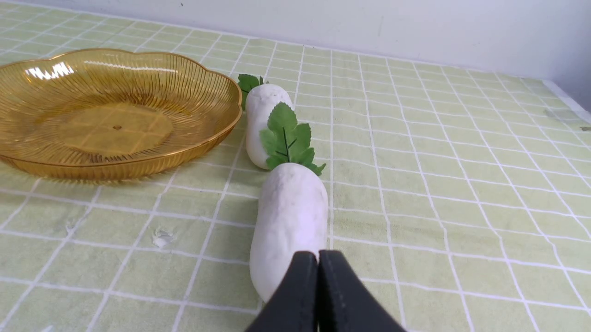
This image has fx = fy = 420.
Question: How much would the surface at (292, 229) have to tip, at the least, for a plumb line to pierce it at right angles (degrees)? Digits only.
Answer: 15

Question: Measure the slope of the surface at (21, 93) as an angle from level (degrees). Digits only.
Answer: 37

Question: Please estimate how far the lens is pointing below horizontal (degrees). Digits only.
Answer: 33

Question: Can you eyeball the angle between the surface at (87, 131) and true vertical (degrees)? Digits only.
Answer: 89

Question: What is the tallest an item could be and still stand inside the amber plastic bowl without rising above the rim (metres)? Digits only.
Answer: 0.036

